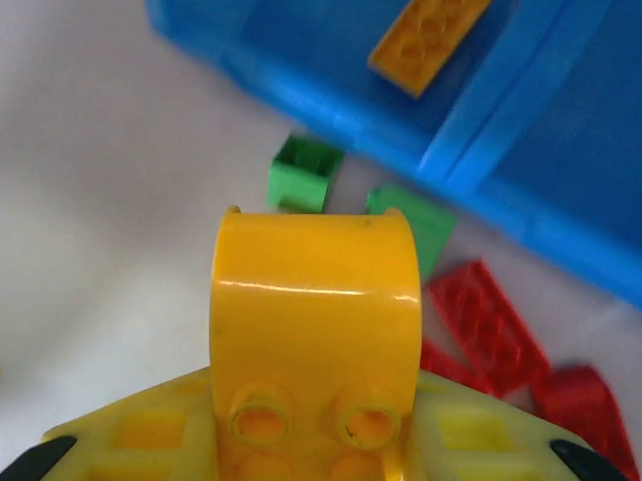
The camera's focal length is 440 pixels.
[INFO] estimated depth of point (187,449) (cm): 6
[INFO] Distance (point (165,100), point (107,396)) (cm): 18
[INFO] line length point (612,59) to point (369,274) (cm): 24
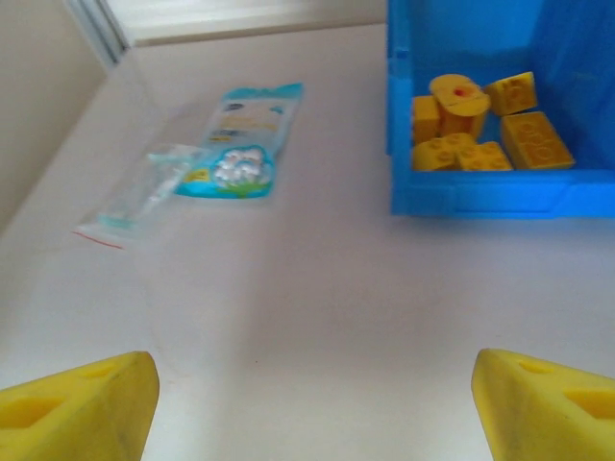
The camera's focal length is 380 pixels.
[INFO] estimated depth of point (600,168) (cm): 25
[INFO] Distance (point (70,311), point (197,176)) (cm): 15
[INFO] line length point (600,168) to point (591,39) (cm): 10
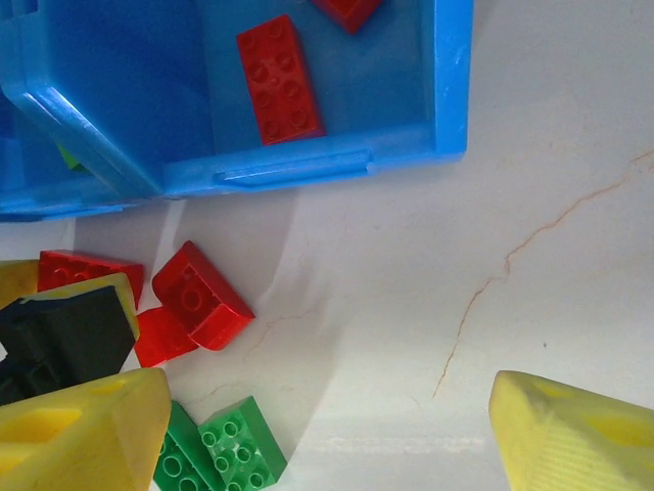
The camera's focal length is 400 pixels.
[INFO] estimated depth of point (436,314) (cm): 22
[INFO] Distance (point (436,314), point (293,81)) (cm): 15
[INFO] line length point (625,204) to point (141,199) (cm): 24
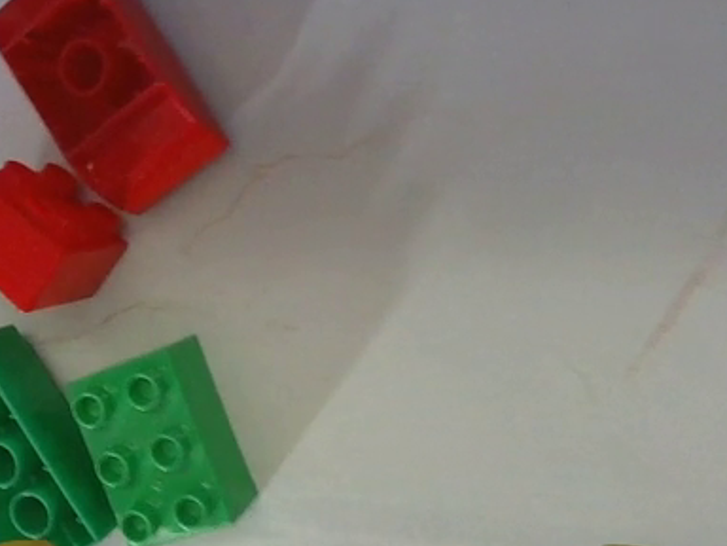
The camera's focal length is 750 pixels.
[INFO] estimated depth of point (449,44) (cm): 18
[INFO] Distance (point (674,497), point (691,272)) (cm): 5
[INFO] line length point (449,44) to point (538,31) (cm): 2
